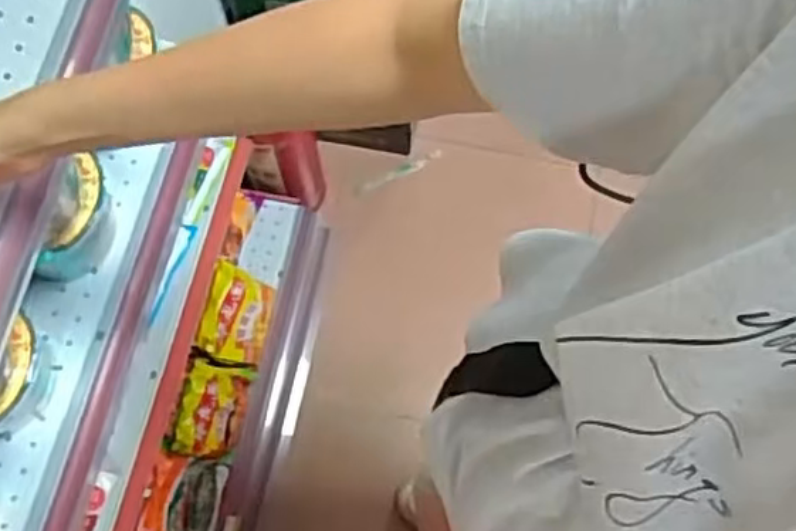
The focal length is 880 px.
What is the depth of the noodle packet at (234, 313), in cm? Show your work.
Opposite edges: (245, 270), (218, 365)
True span: about 14.1 cm
Span in the image = sqrt((245 - 218)^2 + (365 - 270)^2) = 99 px
Depth = focal length * true span / span in the image = 880 * 14.1 / 99 = 125.3 cm
